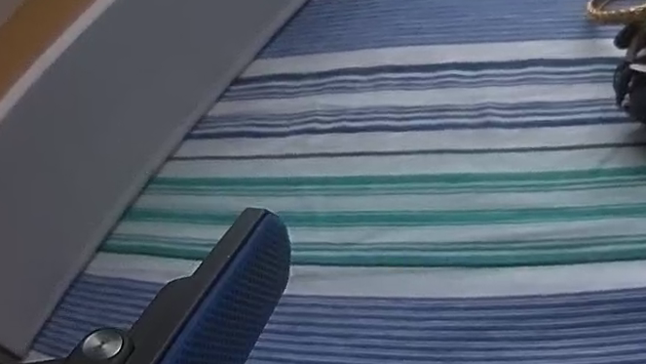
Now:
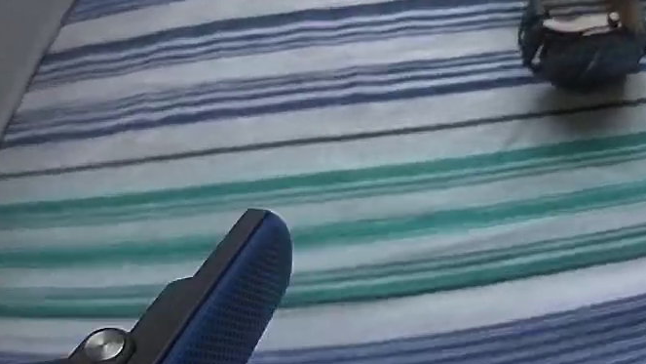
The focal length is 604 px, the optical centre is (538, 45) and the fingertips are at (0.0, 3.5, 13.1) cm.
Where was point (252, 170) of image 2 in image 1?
[395, 168]
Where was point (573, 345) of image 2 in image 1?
[632, 318]
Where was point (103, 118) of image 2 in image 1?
[280, 125]
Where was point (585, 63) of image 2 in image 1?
out of view
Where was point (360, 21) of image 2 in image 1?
[493, 73]
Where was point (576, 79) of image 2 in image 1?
out of view
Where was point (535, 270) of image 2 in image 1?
[608, 257]
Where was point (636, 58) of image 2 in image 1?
out of view
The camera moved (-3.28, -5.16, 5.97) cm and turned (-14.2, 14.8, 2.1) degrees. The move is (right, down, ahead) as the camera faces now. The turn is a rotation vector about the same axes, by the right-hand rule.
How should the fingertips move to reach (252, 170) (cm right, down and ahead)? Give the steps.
In image 1: (395, 168)
Lens distortion: noticeable, but triangulation still works here
Corrected for the turn = (395, 168) rotated by (14.2, -14.8, -2.1) degrees = (222, 29)
Shift in y = 29 − 170 = -141 px
Pixels from centre = 29 − 45 = -16 px
Depth = (focal length × move down − pixels from centre × move ahead) ÷ shift = (604 × (-5.16) − (-16) × 5.97) ÷ (-141) = (-3116.64 − (-95.52)) ÷ (-141) = -3021.12 ÷ (-141) = 21.4 cm
Right of the camera ≈ -11.2 cm
Down from the camera ≈ 4.9 cm
Offset = (right, down, depth) − fingertips = (-11.2, 4.9, 21.4) − (0.0, 3.5, 13.1) = (-11.2, 1.4, 8.3) cm
Between the fingers? no
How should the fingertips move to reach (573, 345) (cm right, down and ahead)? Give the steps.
In image 1: (632, 318)
Lens distortion: noticeable, but triangulation still works here
Corrected for the turn = (632, 318) rotated by (14.2, -14.8, -2.1) degrees = (480, 150)
Shift in y = 150 − 345 = -195 px
Pixels from centre = 150 − 45 = 105 px
Depth = (focal length × move down − pixels from centre × move ahead) ÷ shift = (604 × (-5.16) − 105 × 5.97) ÷ (-195) = (-3116.64 − 626.85) ÷ (-195) = -3743.49 ÷ (-195) = 19.2 cm
Right of the camera ≈ 1.2 cm
Down from the camera ≈ 10.5 cm
Offset = (right, down, depth) − fingertips = (1.2, 10.5, 19.2) − (0.0, 3.5, 13.1) = (1.2, 7.0, 6.1) cm
Between the fingers? no
